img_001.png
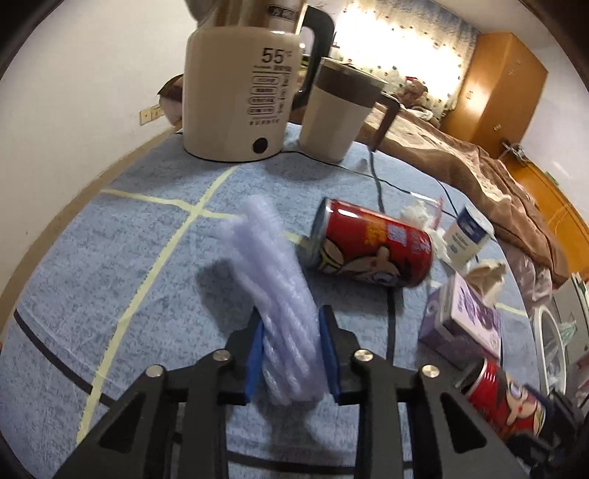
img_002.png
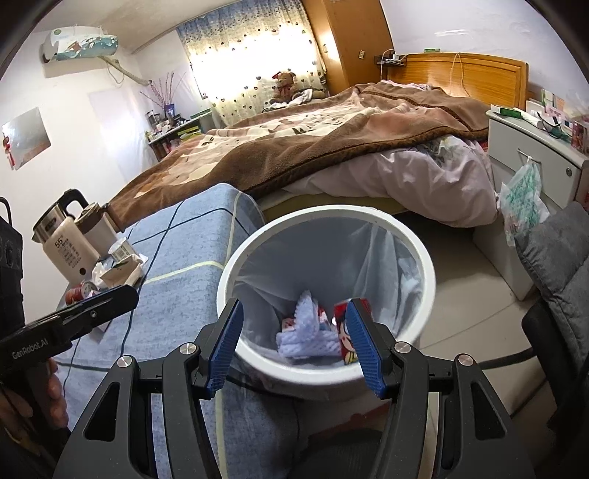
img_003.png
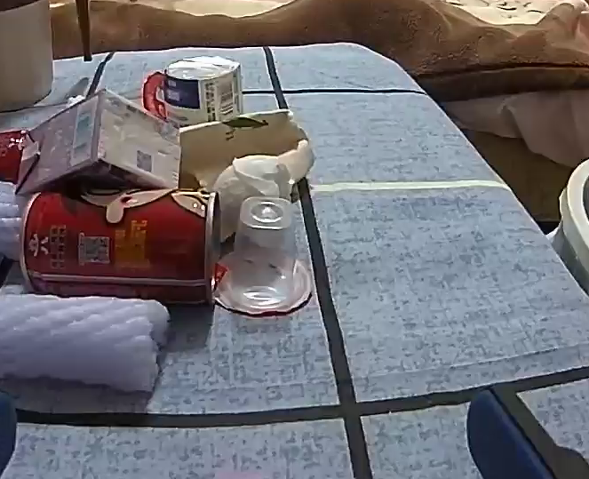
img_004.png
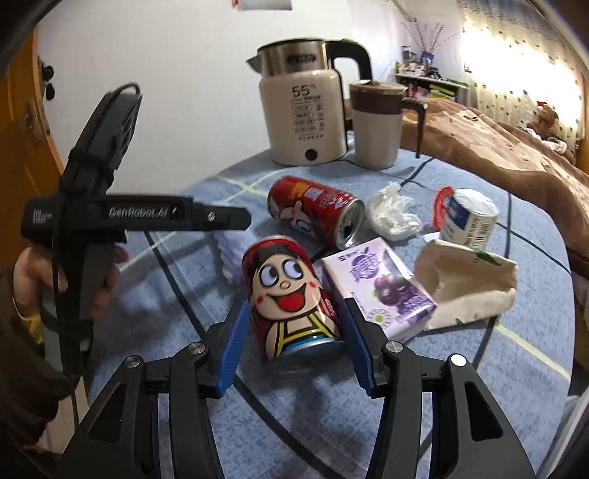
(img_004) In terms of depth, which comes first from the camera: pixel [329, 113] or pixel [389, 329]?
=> Pixel [389, 329]
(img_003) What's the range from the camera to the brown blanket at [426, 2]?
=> Roughly 72.9 centimeters
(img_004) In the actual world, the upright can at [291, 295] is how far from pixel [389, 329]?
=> Roughly 5.7 centimeters
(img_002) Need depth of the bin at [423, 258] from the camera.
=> Roughly 21.5 centimeters
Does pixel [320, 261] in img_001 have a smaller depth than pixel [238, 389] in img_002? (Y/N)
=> Y
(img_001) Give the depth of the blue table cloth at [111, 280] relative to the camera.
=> Roughly 11.7 centimeters
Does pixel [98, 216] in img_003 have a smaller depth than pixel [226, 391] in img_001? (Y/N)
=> N
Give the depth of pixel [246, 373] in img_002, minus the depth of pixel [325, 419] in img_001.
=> 13.0 centimeters
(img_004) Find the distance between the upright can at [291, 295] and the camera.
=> Roughly 11.8 centimeters
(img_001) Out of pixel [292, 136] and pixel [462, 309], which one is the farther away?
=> Pixel [292, 136]
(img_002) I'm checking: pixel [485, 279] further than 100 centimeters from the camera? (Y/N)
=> N
